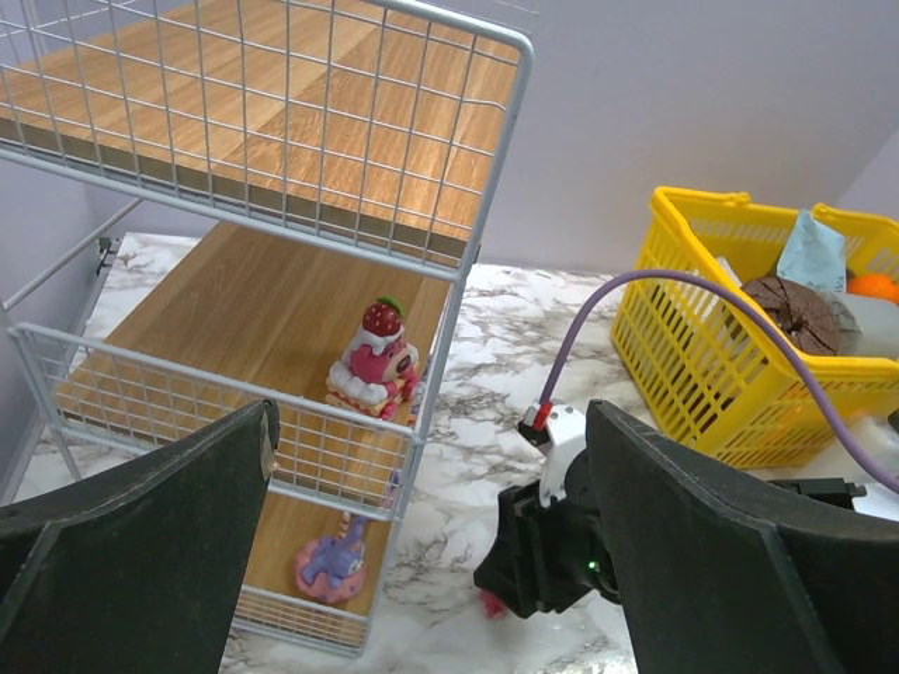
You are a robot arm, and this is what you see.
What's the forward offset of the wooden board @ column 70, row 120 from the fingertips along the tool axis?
10.0 cm.
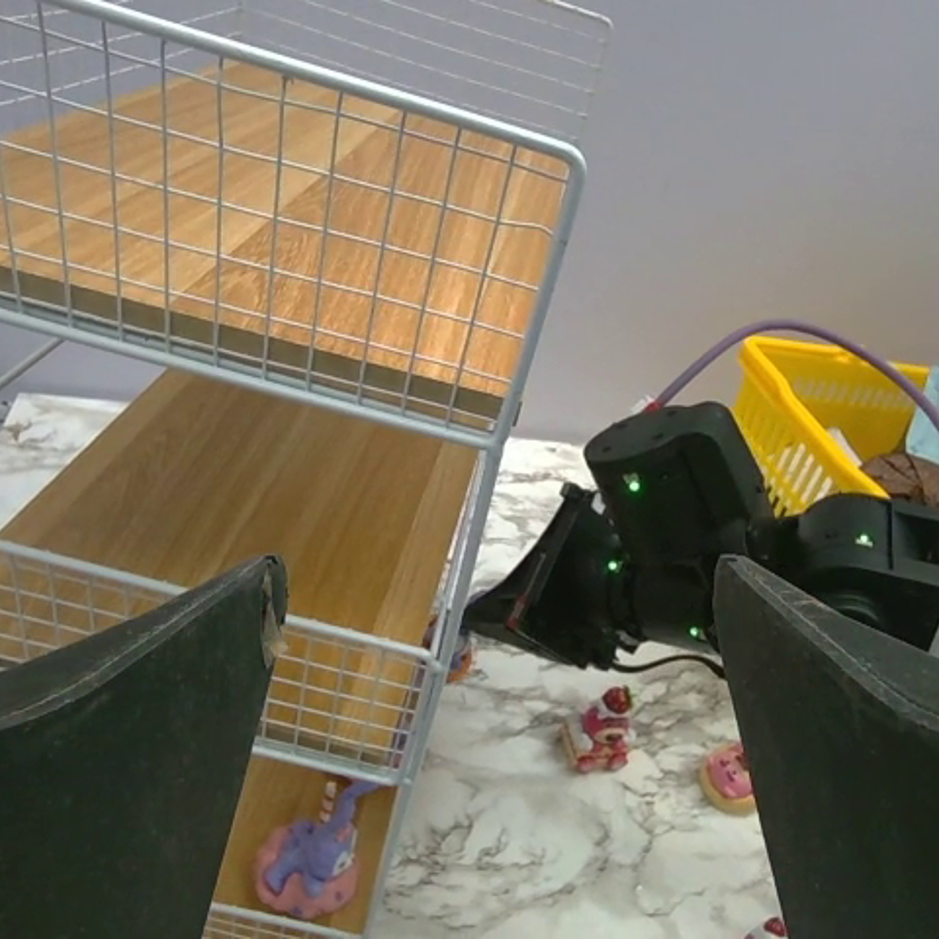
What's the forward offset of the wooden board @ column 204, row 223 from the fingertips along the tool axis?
13.2 cm.
